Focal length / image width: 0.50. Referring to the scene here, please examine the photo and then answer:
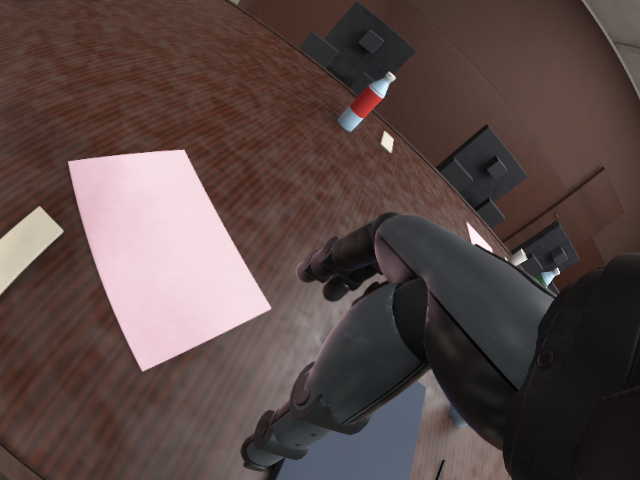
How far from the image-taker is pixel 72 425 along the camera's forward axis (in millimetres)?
247

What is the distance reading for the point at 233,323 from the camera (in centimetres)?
46.4

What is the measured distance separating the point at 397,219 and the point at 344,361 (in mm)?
60

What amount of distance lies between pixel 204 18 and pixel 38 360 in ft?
4.225

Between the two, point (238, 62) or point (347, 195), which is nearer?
point (347, 195)

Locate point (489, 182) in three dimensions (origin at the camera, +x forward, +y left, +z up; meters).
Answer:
(2.291, -1.350, 0.458)

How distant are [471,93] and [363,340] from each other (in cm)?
418.2

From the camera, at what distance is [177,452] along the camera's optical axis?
309 millimetres

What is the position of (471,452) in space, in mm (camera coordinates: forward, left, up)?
(616, -377, -529)

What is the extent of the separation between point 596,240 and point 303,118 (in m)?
5.486

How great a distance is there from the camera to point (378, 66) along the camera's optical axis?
2.009 metres

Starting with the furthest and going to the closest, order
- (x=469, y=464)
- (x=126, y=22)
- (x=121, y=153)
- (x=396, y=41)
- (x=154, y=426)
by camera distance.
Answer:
(x=396, y=41), (x=126, y=22), (x=469, y=464), (x=121, y=153), (x=154, y=426)

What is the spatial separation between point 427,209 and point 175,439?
1.151 metres

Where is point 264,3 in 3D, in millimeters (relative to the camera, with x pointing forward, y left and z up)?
(3275, 704, 3001)

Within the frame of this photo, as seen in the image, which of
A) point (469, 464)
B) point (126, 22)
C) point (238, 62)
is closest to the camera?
point (469, 464)

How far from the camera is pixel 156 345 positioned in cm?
37.1

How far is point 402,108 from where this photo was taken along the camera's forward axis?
374.3 cm

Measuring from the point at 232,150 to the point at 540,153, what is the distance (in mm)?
4330

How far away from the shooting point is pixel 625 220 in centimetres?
354.3

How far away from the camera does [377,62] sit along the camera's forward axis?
6.537 feet

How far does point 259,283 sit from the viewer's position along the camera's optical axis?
54.0cm

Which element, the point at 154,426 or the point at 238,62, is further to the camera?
the point at 238,62

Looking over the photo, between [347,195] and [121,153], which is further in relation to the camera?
[347,195]
